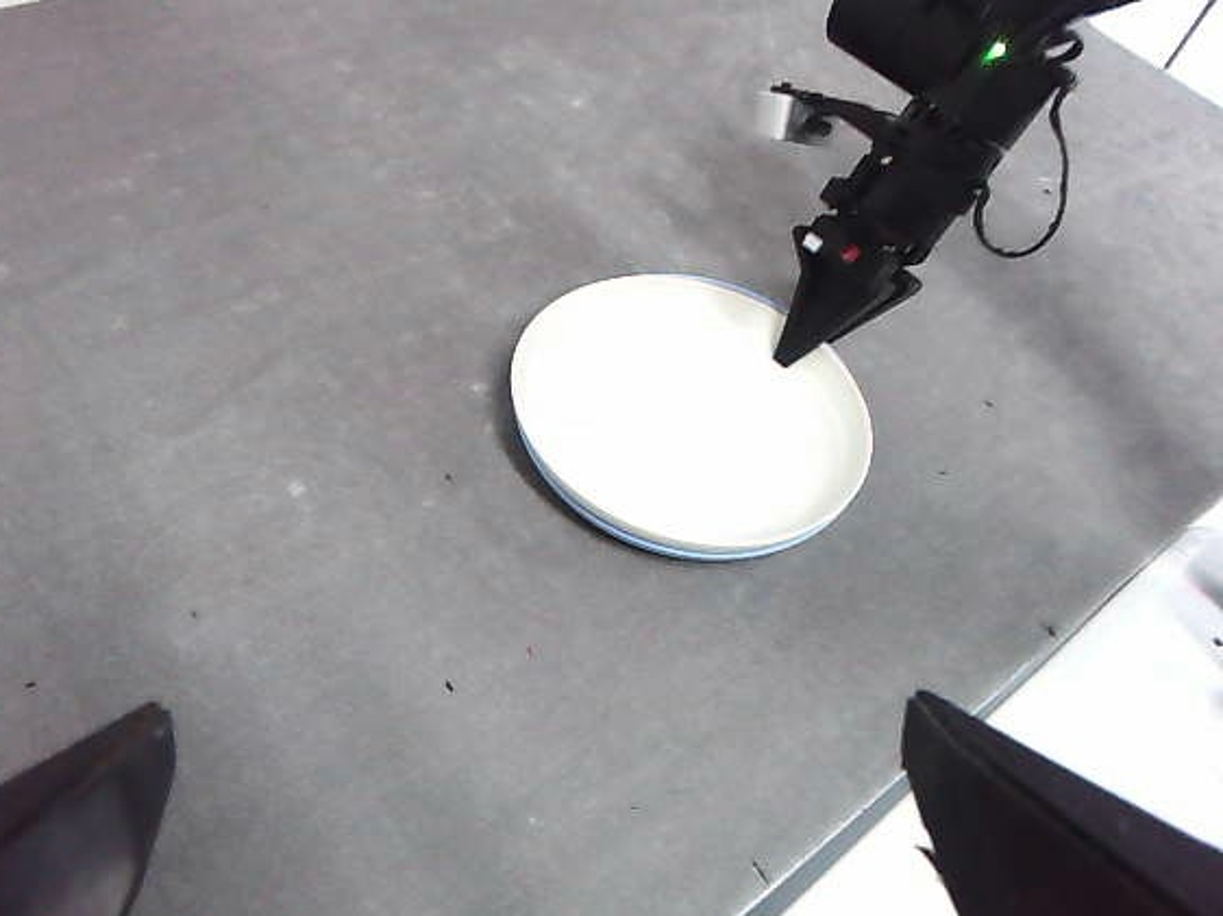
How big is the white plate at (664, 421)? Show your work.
True span ≈ 20.5 cm
Opposite edges: (516, 416), (867, 416)
Span in pixels = 867 - 516 = 351 px
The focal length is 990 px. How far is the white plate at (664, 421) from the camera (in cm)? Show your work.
Depth = focal length * true span / span in pixels = 990 * 20.5 / 351 = 57.8 cm
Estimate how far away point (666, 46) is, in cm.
82.1
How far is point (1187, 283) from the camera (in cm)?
72.6
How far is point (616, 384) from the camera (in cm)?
57.5
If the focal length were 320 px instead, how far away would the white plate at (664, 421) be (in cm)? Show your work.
Depth = focal length * true span / span in pixels = 320 * 20.5 / 351 = 18.7 cm
